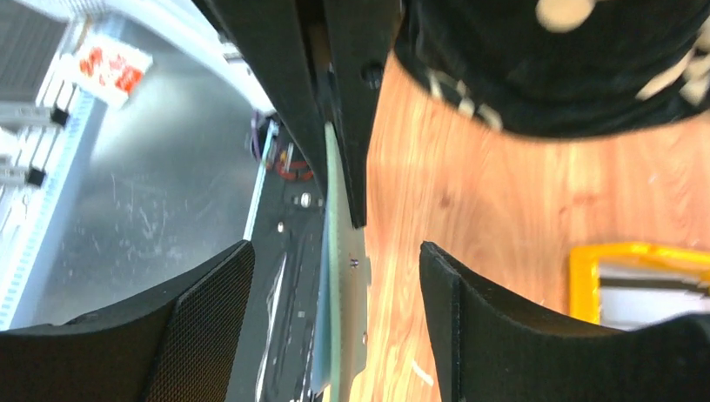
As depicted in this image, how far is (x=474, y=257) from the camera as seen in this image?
1.509ft

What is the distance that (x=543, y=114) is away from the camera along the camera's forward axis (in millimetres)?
451

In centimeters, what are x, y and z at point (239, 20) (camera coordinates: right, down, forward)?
(-3.0, -4.7, 9.7)

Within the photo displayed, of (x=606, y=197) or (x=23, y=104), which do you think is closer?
(x=606, y=197)

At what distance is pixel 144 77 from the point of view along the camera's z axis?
0.631 metres

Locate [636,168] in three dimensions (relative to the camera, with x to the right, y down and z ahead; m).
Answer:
(0.345, -0.040, 0.458)

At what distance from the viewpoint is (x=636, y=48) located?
37.0cm

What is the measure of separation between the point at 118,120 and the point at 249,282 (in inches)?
24.21

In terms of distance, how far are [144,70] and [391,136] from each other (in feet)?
1.458

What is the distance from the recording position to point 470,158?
1.634ft

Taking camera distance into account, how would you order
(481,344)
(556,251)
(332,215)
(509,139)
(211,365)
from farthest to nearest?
(509,139) > (556,251) > (332,215) > (211,365) > (481,344)

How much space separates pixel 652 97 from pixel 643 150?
66 millimetres

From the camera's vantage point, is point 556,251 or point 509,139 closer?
point 556,251

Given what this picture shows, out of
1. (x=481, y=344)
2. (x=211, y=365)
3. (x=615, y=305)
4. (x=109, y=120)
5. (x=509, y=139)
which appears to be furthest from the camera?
(x=109, y=120)

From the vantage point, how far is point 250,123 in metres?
0.567

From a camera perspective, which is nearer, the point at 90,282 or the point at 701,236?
the point at 701,236

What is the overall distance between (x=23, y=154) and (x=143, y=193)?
264mm

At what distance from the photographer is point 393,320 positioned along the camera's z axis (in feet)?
1.488

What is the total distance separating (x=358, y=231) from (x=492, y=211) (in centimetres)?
33.9

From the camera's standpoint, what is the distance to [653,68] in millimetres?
396

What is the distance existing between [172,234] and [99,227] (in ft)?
0.422

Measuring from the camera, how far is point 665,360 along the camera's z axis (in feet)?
0.122

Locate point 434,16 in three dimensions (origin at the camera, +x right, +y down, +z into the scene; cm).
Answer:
(9.1, -21.0, 42.7)
